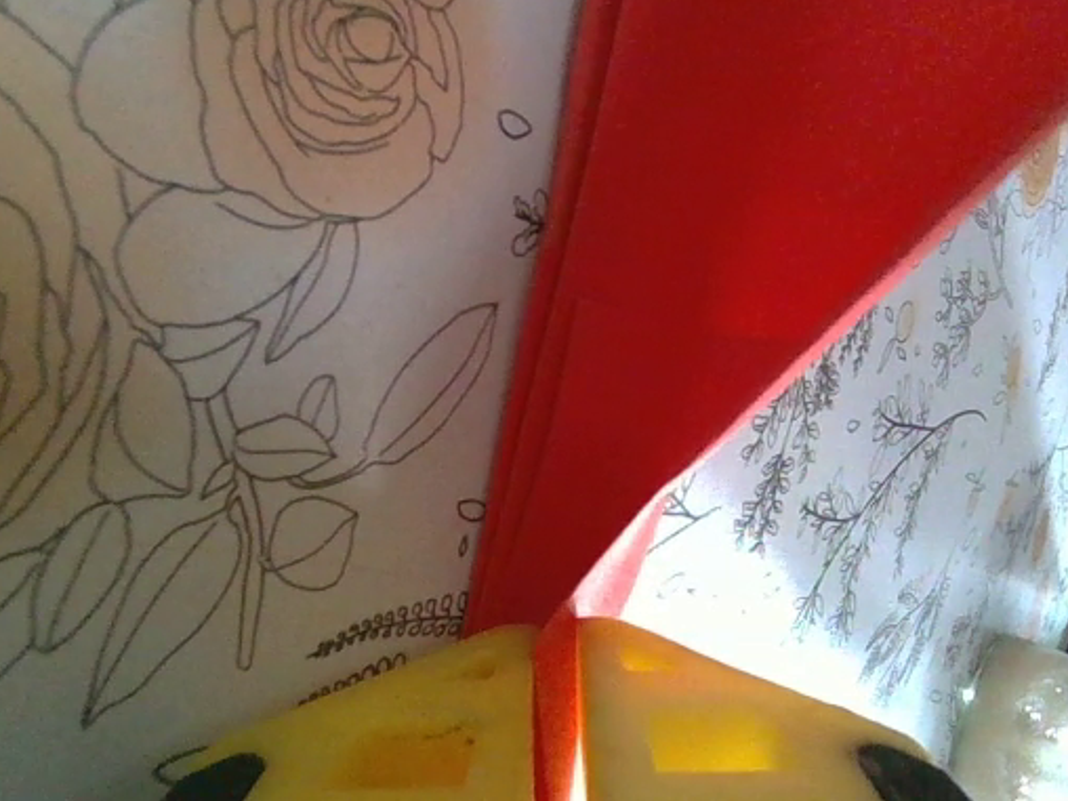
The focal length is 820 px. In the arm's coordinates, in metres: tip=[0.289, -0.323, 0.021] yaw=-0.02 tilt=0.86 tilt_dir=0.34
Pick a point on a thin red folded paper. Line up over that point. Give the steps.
Thin red folded paper: pixel (810, 110)
Where the gripper would land: (522, 642)
Error right in the picture ≈ 0.021 m
Error up in the picture ≈ 0.060 m
Picture right, in the arm's axes = (cos(yaw), sin(yaw)) = (cos(-0.02), sin(-0.02)) = (1.000, -0.020)
Picture up, in the arm's axes = (-sin(yaw), cos(yaw)) = (0.020, 1.000)
Move = error right × picture right + error up × picture up = 0.021 × (1.000, -0.020) + 0.060 × (0.020, 1.000) = (0.022, 0.060) m
New position = tip + move = (0.289, -0.323) + (0.022, 0.060) = (0.311, -0.263) m
Length of the move = √(0.022² + 0.060²) = 0.064 m
Already lined up (within 0.02 m)? 0.064 ≥ 0.02, so no
